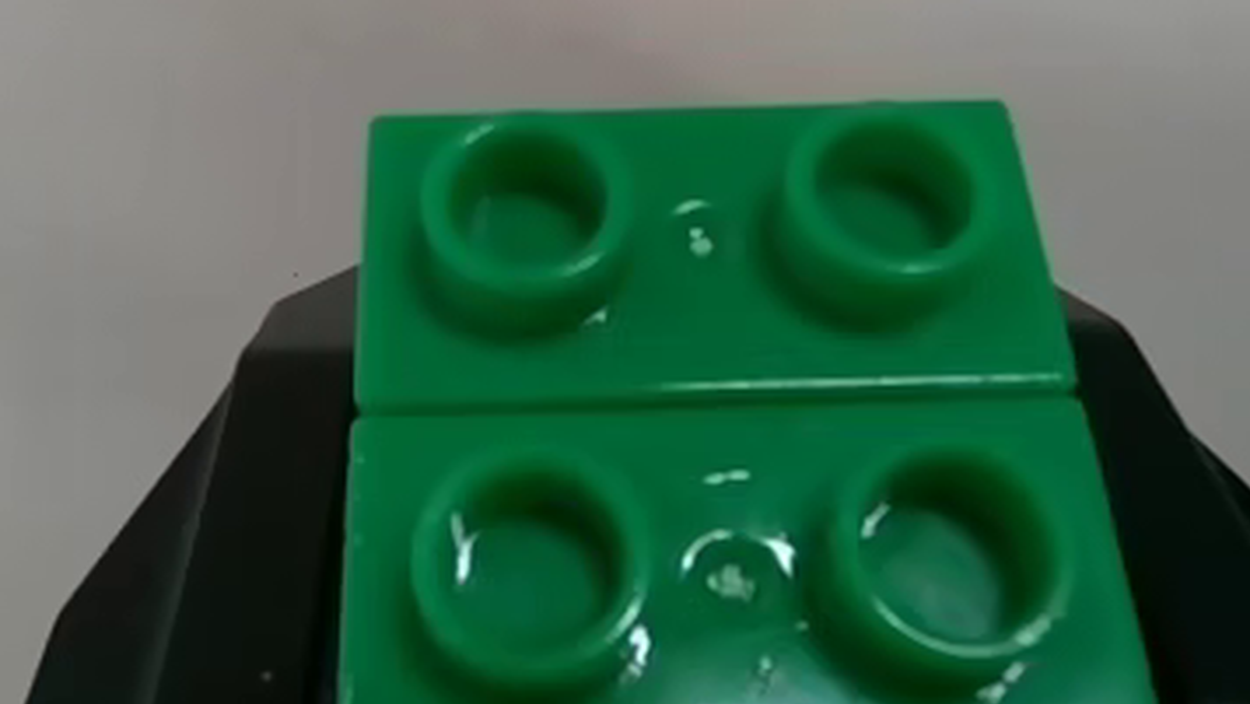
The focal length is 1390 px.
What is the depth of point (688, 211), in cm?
7.3
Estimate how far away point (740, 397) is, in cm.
6.7
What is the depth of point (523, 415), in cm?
6.8
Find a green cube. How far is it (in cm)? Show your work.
Pixel: (617, 257)
Edge pixels: (365, 265), (1041, 248)
Apparent size = √((1041 - 365)² + (265 - 248)²) = 676 px
True size ≈ 3.6 cm
Depth = focal length × true size / apparent size = 1390 × 3.6 / 676 = 7.4 cm
